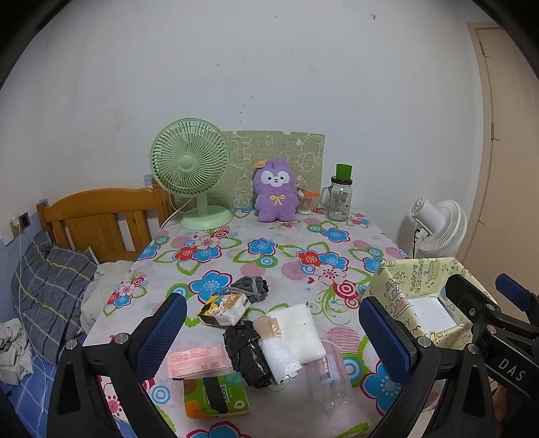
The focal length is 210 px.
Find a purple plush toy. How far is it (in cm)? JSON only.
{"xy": [275, 190], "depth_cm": 63.1}
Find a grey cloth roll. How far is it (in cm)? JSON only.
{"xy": [251, 286], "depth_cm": 33.4}
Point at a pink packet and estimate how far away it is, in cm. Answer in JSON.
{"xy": [197, 361], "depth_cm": 22.6}
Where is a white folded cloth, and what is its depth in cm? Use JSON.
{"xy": [300, 329], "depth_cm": 25.1}
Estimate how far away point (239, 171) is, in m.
0.71
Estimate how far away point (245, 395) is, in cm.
17.7
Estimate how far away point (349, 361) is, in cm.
23.6
